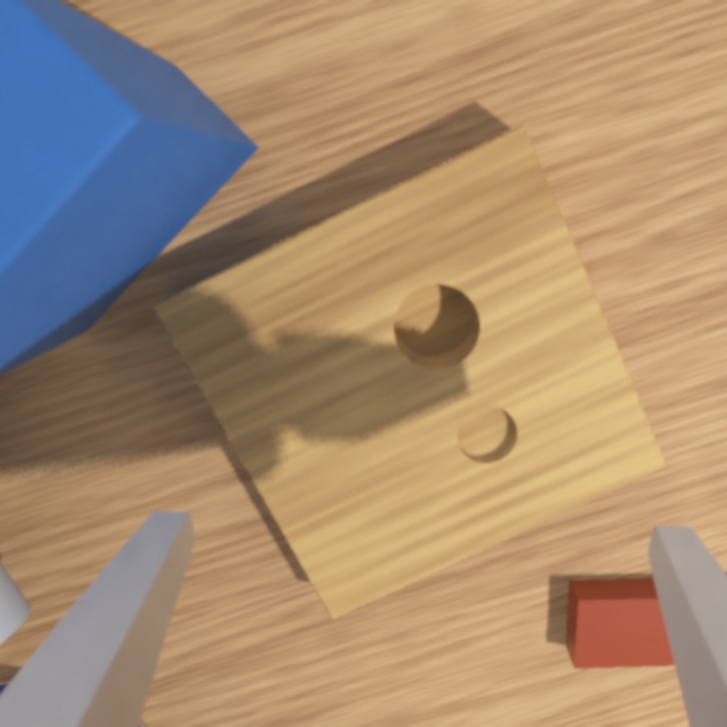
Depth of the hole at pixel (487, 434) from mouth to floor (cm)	0.3cm
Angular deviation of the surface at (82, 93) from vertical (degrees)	90°
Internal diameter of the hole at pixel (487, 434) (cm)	1.4cm
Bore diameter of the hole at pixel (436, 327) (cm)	1.9cm
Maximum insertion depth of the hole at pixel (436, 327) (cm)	1.4cm
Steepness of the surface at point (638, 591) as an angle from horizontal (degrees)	89°
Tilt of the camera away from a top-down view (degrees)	13°
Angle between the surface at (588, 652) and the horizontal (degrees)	0°
